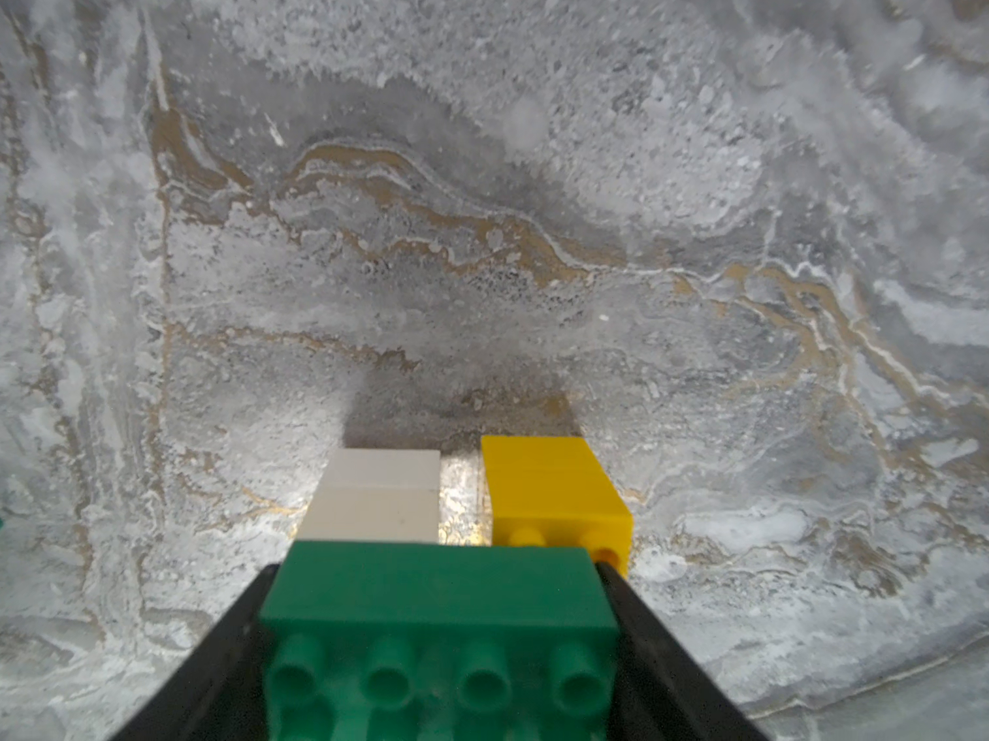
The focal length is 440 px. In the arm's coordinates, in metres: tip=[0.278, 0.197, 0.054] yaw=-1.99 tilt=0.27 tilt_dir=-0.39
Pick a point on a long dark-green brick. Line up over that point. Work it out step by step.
Long dark-green brick: pixel (437, 635)
Going straight down, the gripper lands at: (443, 590)
Gap right in the picture ≈ -0.001 m
Gap up in the picture ≈ 0.010 m, after correcting for the viewing angle (in raw pixels, the point is below the landing spot)
Picture right, in the arm's axes = (cos(yaw), sin(yaw)) = (cos(-1.99), sin(-1.99)) = (-0.407, -0.913)
Picture up, in the arm's axes = (-sin(yaw), cos(yaw)) = (0.913, -0.407)
Move = gap right × picture right + gap up × picture up = -0.001 × (-0.407, -0.913) + 0.010 × (0.913, -0.407) = (0.010, -0.003) m
New position = tip + move = (0.278, 0.197) + (0.010, -0.003) = (0.288, 0.194) m
Length of the move = √(0.010² + (-0.003)²) = 0.010 m
Lined up already (within 0.02 m)? 0.010 < 0.02, so yes
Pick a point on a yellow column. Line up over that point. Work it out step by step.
Yellow column: pixel (552, 493)
Going straight down, the gripper lands at: (443, 590)
Gap right in the picture ≈ 0.025 m
Gap up in the picture ≈ 0.015 m
Picture right, in the arm's axes = (cos(yaw), sin(yaw)) = (cos(-1.99), sin(-1.99)) = (-0.407, -0.913)
Picture up, in the arm's axes = (-sin(yaw), cos(yaw)) = (0.913, -0.407)
Move = gap right × picture right + gap up × picture up = 0.025 × (-0.407, -0.913) + 0.015 × (0.913, -0.407) = (0.004, -0.029) m
New position = tip + move = (0.278, 0.197) + (0.004, -0.029) = (0.282, 0.168) m
Length of the move = √(0.004² + (-0.029)²) = 0.029 m
Lined up already (within 0.02 m)? 0.029 ≥ 0.02, so no
